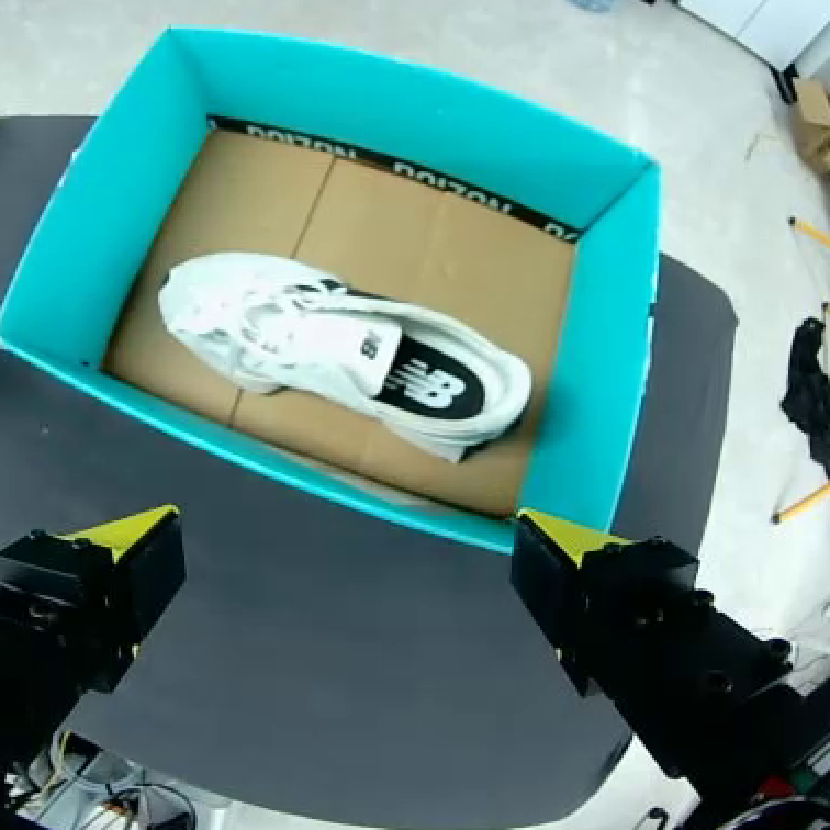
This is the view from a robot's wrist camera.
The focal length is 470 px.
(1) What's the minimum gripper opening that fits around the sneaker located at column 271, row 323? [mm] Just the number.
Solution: 72
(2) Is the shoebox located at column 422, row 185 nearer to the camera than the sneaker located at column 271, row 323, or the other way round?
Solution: sneaker
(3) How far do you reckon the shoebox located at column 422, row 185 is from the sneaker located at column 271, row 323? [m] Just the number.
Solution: 0.21
